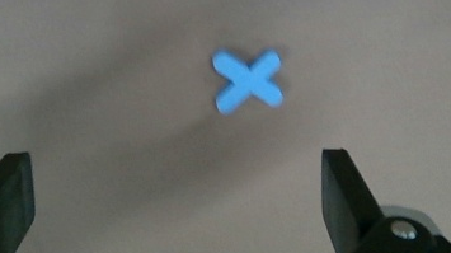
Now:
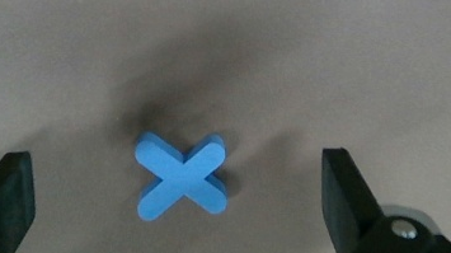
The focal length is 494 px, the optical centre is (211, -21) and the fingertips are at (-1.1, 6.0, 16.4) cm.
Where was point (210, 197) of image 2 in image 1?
[270, 94]
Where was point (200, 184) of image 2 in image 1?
[262, 85]
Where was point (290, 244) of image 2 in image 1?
[329, 127]
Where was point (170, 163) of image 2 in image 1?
[239, 69]
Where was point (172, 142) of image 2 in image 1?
[239, 55]
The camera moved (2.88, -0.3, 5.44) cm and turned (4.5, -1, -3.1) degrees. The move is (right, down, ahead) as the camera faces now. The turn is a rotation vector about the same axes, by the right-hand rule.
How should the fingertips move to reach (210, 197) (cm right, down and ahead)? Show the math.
Match in image 1: (270, 94)
Lens distortion: small
With the camera's turn undone = (270, 94) rotated by (-4.5, 1, 3.1) degrees = (273, 139)
Parallax in x = 273 − 210 = 63 px
Pixels from centre = 273 − 211 = 62 px
Depth = (focal length × move right − pixels from centre × move ahead) ÷ parallax = (494 × 2.88 − 62 × 5.44) ÷ 63 = (1422.72 − 337.28) ÷ 63 = 1085.44 ÷ 63 = 17.2 cm
Right of the camera = (x − centre x) × depth ÷ focal length = (210 − 211) × 17.2 ÷ 494 = 0.0 cm
Down from the camera = (y − centre y) × depth ÷ focal length = (197 − (-21)) × 17.2 ÷ 494 = 7.6 cm
Offset = (right, down, depth) − fingertips = (0.0, 7.6, 17.2) − (-1.1, 6.0, 16.4) = (1.1, 1.6, 0.8) cm
If I closed now, would that point be between the fingertips? maybe
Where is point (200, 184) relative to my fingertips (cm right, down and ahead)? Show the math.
Match in image 1: (262, 85)
Lens distortion: small
With the camera's turn undone = (262, 85) rotated by (-4.5, 1, 3.1) degrees = (265, 130)
Parallax in x = 265 − 200 = 65 px
Pixels from centre = 265 − 211 = 54 px
Depth = (focal length × move right − pixels from centre × move ahead) ÷ parallax = (494 × 2.88 − 54 × 5.44) ÷ 65 = (1422.72 − 293.76) ÷ 65 = 1128.96 ÷ 65 = 17.4 cm
Right of the camera = (x − centre x) × depth ÷ focal length = (200 − 211) × 17.4 ÷ 494 = -0.4 cm
Down from the camera = (y − centre y) × depth ÷ focal length = (184 − (-21)) × 17.4 ÷ 494 = 7.2 cm
Offset = (right, down, depth) − fingertips = (-0.4, 7.2, 17.4) − (-1.1, 6.0, 16.4) = (0.7, 1.2, 1.0) cm
If I closed now, would that point be between the fingertips? maybe
